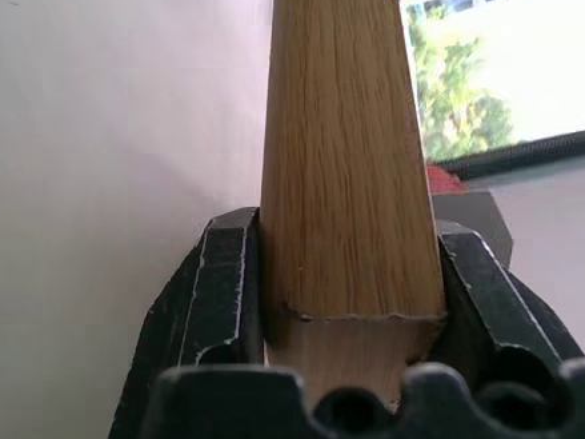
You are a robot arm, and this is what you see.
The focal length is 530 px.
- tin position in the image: Not visible
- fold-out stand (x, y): Not in frame
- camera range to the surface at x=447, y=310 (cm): 7
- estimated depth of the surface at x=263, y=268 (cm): 8
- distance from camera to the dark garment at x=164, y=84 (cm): Not visible
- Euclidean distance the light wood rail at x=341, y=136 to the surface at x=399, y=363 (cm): 4
